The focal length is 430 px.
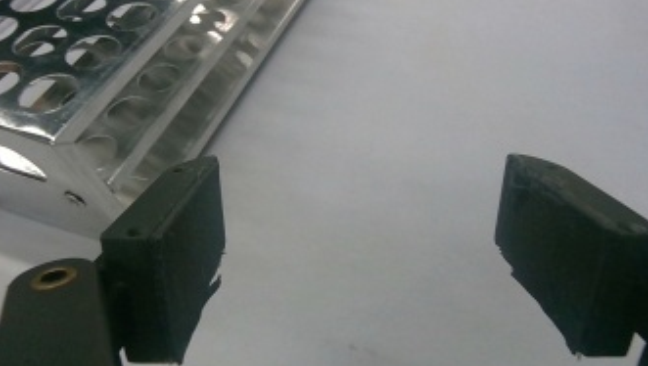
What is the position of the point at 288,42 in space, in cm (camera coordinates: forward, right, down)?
(27.6, -2.3, -9.1)

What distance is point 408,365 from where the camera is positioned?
0.155 metres

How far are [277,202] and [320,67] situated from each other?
0.331 ft

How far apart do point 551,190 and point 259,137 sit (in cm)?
16.6

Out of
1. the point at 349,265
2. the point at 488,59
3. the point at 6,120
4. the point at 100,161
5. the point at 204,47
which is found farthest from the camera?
the point at 488,59

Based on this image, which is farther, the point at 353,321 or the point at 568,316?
the point at 353,321

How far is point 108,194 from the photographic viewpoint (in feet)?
0.516

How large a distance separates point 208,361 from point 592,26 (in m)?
0.297

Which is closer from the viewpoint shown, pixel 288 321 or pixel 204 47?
pixel 288 321

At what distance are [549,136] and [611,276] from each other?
0.168m

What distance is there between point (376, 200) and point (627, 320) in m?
0.132

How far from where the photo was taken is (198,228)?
3.36 inches

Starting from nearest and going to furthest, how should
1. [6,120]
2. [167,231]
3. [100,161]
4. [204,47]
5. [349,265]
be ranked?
[167,231]
[6,120]
[100,161]
[349,265]
[204,47]

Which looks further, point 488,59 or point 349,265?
point 488,59

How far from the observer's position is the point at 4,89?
144mm

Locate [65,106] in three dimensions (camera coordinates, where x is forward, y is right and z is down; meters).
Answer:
(0.138, -0.083, -0.025)

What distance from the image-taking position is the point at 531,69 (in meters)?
0.251

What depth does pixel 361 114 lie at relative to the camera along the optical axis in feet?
0.769

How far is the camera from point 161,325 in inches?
2.83

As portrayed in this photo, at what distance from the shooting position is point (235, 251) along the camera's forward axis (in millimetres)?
187

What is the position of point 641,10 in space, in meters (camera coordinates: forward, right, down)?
(0.280, 0.212, -0.115)

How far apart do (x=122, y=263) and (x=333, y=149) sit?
0.518 feet

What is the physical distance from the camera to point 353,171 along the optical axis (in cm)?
21.1
